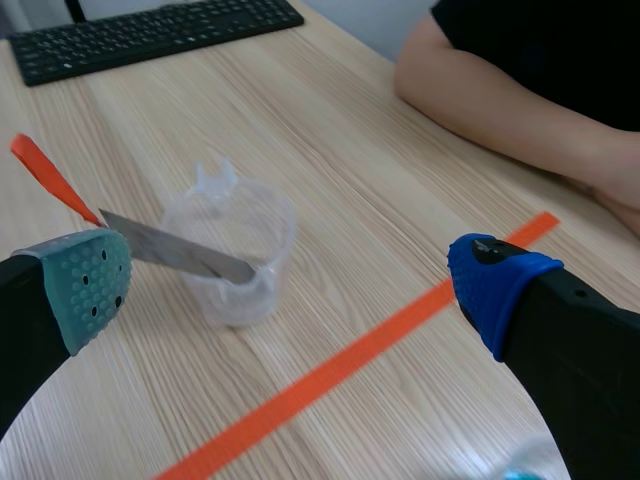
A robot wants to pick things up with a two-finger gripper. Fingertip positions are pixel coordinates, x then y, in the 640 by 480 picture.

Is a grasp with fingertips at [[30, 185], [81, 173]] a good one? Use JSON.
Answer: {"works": true}

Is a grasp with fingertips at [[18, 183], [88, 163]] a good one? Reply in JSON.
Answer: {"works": true}

